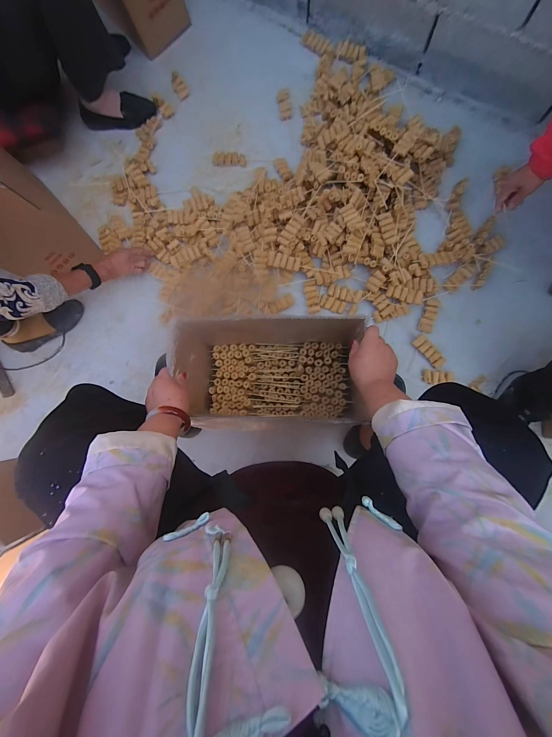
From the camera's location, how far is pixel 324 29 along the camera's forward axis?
3.018 feet

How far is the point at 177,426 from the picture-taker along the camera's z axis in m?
0.471

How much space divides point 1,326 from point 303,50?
1292 mm

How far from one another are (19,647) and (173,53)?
1.510m

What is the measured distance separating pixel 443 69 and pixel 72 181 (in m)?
1.232

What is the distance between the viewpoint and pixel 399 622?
0.176 metres

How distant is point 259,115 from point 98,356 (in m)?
0.960

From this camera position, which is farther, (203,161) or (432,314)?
(203,161)

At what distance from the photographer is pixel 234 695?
15.4 centimetres

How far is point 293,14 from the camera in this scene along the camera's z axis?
959 millimetres

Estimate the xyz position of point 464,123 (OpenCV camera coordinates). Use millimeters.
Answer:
(616, -800, 925)

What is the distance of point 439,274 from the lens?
0.809m

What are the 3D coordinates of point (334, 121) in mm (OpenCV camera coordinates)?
(177, -744, 854)

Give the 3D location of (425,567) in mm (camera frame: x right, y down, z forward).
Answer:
(117, 154, 220)

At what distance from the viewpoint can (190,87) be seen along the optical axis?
967 millimetres

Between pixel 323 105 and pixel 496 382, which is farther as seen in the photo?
pixel 323 105

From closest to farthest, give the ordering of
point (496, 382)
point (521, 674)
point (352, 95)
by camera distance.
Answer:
1. point (521, 674)
2. point (496, 382)
3. point (352, 95)

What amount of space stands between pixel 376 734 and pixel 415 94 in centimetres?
139.6

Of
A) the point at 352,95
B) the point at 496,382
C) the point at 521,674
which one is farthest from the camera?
the point at 352,95

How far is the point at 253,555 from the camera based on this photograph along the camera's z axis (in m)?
0.222

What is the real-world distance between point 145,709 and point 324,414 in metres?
0.565

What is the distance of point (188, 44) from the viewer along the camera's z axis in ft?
3.246
